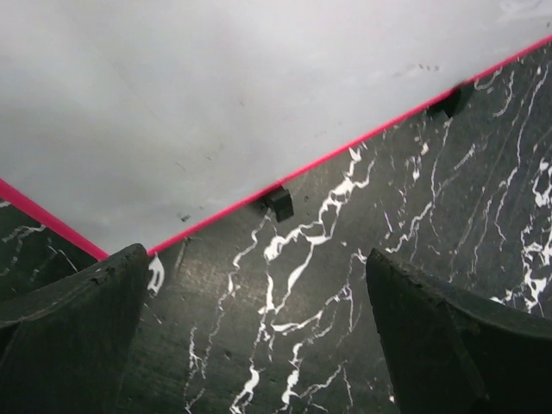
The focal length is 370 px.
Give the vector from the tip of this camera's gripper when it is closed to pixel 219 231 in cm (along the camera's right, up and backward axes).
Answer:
(-3.3, 0.1, -12.2)

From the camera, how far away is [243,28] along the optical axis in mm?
130

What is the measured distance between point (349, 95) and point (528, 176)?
22.9 centimetres

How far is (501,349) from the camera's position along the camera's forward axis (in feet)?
0.218

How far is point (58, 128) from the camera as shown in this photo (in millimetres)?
123

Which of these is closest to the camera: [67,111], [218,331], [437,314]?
[437,314]

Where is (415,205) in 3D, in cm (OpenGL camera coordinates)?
(11.4, 0.1, -31.1)

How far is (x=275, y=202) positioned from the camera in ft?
0.830

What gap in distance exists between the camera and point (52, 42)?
100mm

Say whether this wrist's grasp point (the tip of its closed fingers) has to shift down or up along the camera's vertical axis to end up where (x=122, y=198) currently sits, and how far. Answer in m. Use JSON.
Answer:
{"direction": "up", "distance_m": 0.023}

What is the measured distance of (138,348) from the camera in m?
0.265

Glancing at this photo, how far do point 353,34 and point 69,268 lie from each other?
0.225m

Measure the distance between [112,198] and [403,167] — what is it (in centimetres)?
22.4

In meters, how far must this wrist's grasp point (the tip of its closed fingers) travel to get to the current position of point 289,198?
0.108

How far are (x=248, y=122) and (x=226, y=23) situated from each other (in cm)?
5.7

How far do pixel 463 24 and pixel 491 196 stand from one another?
0.574ft

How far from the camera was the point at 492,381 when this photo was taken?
68mm

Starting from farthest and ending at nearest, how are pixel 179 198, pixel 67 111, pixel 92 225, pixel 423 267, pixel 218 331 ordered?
pixel 423 267
pixel 218 331
pixel 179 198
pixel 92 225
pixel 67 111

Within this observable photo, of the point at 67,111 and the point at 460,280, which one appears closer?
the point at 67,111

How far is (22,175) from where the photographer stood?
0.131 metres

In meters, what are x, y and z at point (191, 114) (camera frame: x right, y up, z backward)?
(-0.035, 0.038, -0.152)

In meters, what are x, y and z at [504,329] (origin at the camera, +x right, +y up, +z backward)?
(0.043, -0.023, -0.070)

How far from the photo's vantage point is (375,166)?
0.297 metres

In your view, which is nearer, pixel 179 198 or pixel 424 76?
pixel 179 198

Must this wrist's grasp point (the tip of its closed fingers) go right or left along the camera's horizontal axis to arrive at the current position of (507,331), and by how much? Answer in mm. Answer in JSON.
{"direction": "right", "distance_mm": 50}

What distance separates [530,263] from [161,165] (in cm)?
34.7

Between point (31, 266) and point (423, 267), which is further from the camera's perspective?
point (423, 267)
